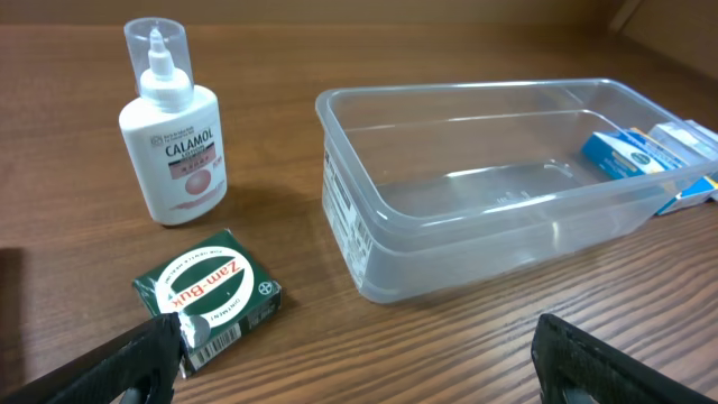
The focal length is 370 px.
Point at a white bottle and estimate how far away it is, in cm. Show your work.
Position in the image: (171, 128)
Endpoints: (122, 133), (217, 101)
Size in the image = √((217 - 122)² + (133 - 101)²) = 100 px
True size ≈ 5.8 cm
Distance from the camera = focal length × true size / size in the image = 370 × 5.8 / 100 = 21.5 cm
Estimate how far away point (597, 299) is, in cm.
28.8
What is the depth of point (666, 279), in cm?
31.6
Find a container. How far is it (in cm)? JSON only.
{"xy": [467, 195], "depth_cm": 34.9}
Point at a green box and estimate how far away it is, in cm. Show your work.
Position in the image: (210, 285)
Endpoints: (186, 250), (236, 339)
Size in the image = √((236 - 186)² + (339 - 250)²) = 102 px
True size ≈ 6.4 cm
Distance from the camera = focal length × true size / size in the image = 370 × 6.4 / 102 = 23.2 cm
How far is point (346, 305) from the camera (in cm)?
24.9
